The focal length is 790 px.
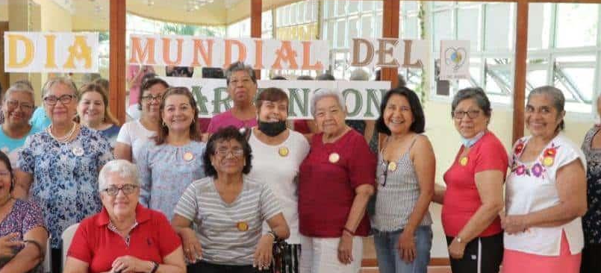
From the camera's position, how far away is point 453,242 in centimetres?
337

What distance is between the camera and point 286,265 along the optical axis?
3610 mm

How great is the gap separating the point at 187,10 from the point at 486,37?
1.98m

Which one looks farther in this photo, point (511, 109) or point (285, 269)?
point (511, 109)

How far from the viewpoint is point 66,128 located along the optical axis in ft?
11.2

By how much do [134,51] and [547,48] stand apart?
2777 millimetres

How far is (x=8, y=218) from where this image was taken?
3.09 metres

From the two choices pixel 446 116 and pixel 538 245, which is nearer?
pixel 538 245

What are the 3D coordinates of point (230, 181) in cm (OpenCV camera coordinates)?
(-30, 19, 334)

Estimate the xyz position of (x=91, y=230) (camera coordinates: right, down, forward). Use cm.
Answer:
(-82, 37, 306)

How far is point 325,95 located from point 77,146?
1.12 meters

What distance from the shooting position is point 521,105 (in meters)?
5.45

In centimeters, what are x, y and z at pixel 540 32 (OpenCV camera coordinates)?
(161, -70, 541)

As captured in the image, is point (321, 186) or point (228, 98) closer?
point (321, 186)

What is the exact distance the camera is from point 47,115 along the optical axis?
3786 mm

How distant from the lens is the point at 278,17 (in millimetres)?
5039

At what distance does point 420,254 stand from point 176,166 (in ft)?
3.78

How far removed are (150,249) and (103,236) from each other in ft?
0.62

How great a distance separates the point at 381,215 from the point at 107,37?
2.27 metres

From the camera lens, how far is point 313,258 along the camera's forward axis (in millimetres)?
3663

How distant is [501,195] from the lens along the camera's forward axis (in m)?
3.26
